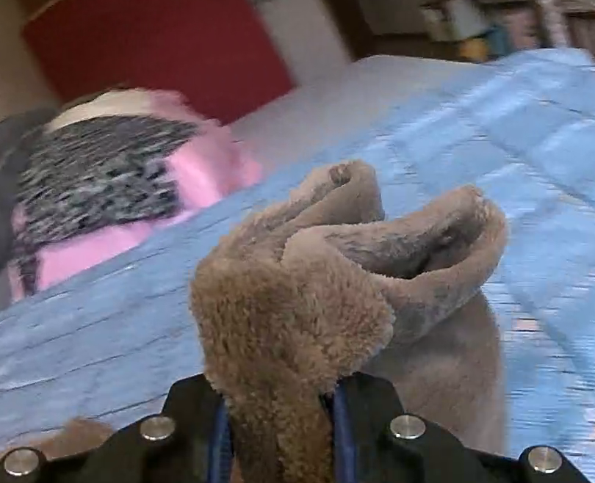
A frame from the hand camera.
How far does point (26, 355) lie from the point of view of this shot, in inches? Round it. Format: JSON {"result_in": 29}
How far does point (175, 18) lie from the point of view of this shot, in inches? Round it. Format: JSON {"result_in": 129}
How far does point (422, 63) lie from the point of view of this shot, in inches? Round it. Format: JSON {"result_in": 80}
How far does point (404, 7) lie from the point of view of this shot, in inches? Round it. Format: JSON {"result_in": 161}
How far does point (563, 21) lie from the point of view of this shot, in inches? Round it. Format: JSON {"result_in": 82}
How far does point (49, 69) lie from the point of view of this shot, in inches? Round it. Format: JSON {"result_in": 130}
